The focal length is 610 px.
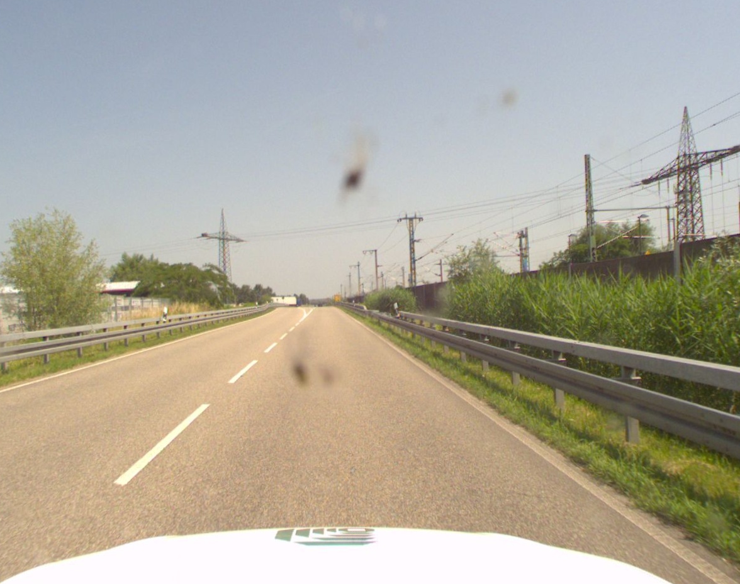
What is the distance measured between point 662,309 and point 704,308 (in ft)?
2.72

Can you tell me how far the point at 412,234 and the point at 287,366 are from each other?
55207mm

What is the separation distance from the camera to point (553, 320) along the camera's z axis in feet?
40.5

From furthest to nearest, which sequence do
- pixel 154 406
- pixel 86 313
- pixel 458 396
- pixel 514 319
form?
pixel 86 313 > pixel 514 319 > pixel 458 396 > pixel 154 406

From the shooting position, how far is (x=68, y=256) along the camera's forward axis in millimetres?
20111

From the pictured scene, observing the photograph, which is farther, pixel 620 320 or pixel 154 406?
pixel 620 320

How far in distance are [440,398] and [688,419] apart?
4440 mm

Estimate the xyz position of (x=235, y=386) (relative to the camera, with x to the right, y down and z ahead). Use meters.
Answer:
(-2.41, 1.64, 10.57)

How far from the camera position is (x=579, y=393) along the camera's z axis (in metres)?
7.13

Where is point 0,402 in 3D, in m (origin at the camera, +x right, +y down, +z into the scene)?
(-5.71, 1.67, 8.90)

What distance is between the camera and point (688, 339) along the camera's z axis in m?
8.76

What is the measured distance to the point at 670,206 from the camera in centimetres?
5696

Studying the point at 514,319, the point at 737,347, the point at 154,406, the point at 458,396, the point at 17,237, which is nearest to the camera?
the point at 737,347

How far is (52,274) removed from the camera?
2052cm

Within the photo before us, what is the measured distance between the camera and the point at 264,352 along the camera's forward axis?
56.8 ft

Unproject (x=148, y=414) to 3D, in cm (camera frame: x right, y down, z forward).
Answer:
(-298, 161, 788)

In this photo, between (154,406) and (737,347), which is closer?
(737,347)

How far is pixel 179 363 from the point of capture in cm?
1457

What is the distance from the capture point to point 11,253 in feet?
58.6

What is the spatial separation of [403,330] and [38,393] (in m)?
17.6

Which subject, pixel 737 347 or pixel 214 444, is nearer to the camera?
pixel 214 444

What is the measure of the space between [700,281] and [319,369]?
7542 mm

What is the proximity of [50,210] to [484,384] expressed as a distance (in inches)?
641
